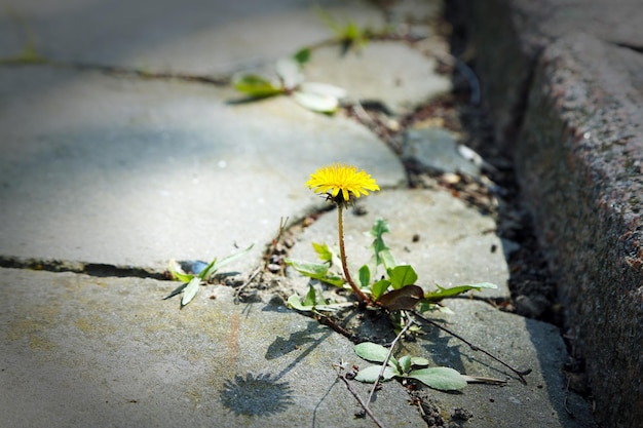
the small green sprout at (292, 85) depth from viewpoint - 731 millimeters
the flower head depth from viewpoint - 478 millimeters
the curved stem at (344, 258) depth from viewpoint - 495 millimeters
